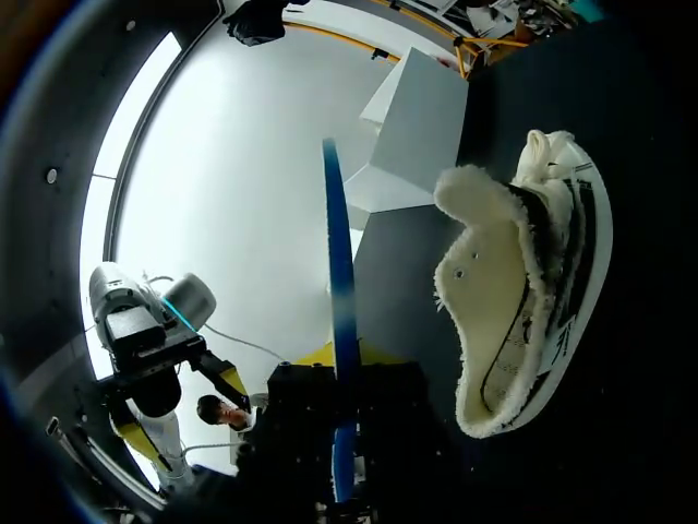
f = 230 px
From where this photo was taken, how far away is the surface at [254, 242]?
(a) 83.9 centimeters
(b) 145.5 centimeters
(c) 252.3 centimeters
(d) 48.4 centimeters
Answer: (b)
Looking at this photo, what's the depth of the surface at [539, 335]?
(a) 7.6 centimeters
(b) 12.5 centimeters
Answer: (a)
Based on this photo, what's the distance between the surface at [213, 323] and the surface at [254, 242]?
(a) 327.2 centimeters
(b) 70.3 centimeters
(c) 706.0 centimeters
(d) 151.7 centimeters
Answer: (b)
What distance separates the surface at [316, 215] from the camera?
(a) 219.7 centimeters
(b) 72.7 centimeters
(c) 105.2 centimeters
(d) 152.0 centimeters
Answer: (d)
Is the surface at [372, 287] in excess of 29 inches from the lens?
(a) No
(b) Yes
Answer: (a)
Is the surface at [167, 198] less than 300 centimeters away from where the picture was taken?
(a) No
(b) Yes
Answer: (b)
